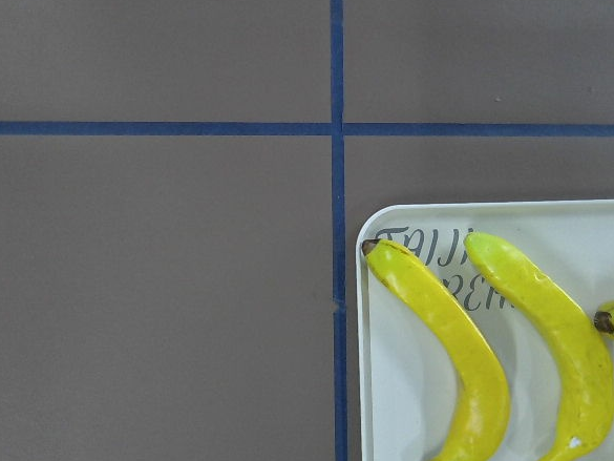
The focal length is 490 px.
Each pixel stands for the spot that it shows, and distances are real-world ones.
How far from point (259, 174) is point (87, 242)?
0.14 m

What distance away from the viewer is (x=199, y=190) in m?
0.36

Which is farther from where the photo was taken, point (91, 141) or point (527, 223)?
point (527, 223)

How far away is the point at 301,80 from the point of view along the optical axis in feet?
1.22

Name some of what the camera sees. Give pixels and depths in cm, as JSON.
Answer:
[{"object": "bananas", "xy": [453, 344], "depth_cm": 35.7}]

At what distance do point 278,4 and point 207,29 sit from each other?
0.188ft

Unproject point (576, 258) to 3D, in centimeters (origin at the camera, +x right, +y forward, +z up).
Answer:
(21.8, 39.8, -2.3)

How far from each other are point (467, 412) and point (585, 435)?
0.10 metres

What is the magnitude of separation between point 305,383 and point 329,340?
0.04 meters

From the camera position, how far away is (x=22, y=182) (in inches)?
13.85

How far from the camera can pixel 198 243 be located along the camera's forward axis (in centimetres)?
36.6

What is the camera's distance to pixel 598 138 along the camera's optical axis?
1.305 feet

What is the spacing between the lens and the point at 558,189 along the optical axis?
39.6 centimetres

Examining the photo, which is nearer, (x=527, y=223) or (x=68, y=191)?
(x=68, y=191)

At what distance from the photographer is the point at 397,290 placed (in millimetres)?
352

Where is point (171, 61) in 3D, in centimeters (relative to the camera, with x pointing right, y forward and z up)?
(-10.1, 36.1, 12.6)

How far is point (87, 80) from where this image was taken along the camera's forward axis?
35.5 cm

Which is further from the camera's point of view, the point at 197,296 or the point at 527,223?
the point at 527,223
